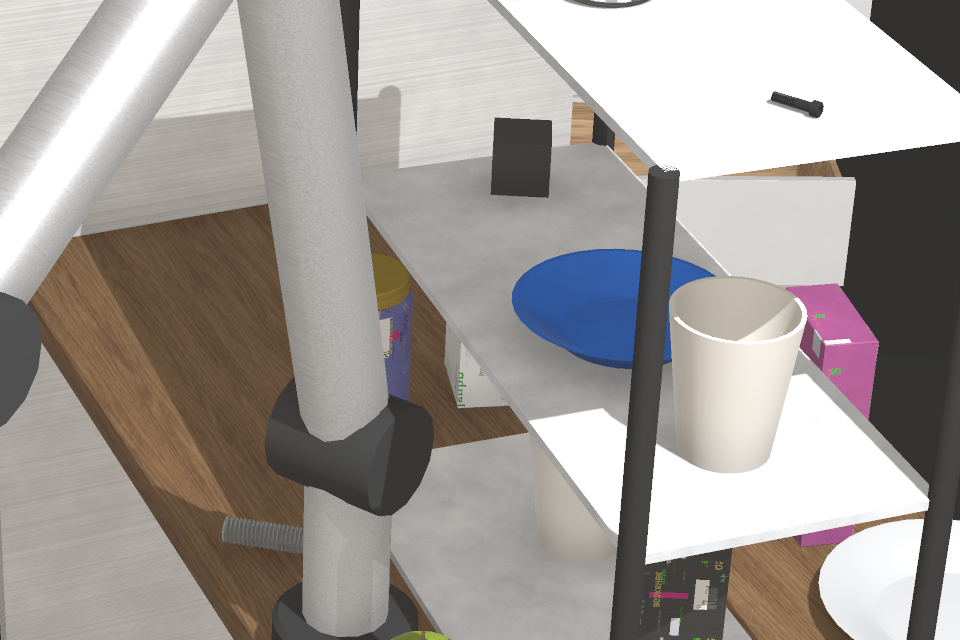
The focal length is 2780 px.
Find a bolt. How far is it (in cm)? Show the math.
Location: (799, 103)
Endpoints: (772, 94), (822, 111)
Span in the image = √((822 - 772)² + (111 - 94)²) = 53 px
Actual span ≈ 3.1 cm
Depth = focal length × actual span / span in the image = 2780 × 3.1 / 53 = 162.6 cm
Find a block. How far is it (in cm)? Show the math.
Location: (521, 157)
Endpoints: (519, 195), (523, 119)
Span in the image = √((523 - 519)² + (195 - 119)²) = 76 px
Actual span ≈ 5.5 cm
Depth = focal length × actual span / span in the image = 2780 × 5.5 / 76 = 201.2 cm
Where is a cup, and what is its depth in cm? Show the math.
Location: (729, 374)
Endpoints: (738, 276), (738, 472)
Span in the image = 472 - 276 = 196 px
Actual span ≈ 11.9 cm
Depth = focal length × actual span / span in the image = 2780 × 11.9 / 196 = 168.8 cm
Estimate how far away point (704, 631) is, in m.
1.69
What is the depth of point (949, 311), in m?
3.67
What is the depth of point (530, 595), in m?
1.98
